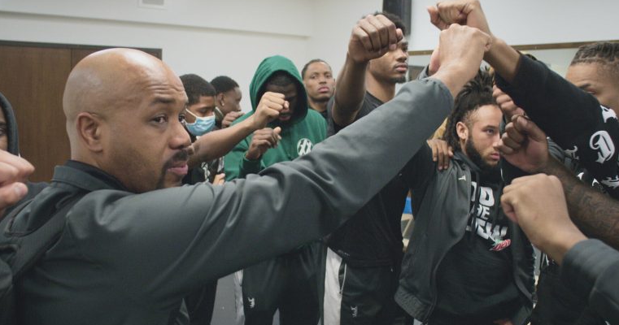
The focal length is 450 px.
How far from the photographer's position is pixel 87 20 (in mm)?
5897

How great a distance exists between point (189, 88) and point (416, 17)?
4147 mm

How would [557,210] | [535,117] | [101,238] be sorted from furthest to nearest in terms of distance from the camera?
[535,117] > [557,210] > [101,238]

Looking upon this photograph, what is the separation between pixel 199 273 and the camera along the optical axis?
2.77 ft

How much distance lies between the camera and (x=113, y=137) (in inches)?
37.2

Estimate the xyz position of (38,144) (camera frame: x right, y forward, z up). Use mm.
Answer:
(-3533, 5779, 239)

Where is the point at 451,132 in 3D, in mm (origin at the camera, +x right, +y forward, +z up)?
(672, 2131, 140)

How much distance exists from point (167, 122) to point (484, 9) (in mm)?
5366

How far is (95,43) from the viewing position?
6002 mm

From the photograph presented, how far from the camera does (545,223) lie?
968 millimetres

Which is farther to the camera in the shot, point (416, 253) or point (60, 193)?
point (416, 253)

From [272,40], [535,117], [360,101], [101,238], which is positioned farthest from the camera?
[272,40]

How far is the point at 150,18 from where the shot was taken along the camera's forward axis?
20.6ft

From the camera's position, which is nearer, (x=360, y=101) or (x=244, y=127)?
(x=360, y=101)

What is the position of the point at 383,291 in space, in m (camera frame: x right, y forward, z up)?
(0.33, 2.02, -0.58)

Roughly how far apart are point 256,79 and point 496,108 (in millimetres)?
1401

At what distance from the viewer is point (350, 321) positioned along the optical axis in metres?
1.99

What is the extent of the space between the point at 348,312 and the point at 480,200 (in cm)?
75

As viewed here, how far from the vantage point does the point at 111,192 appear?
2.86 ft

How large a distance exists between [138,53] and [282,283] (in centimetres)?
158

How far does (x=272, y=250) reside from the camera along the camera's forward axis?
89cm

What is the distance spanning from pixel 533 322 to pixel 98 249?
1707mm

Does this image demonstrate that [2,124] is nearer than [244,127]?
Yes
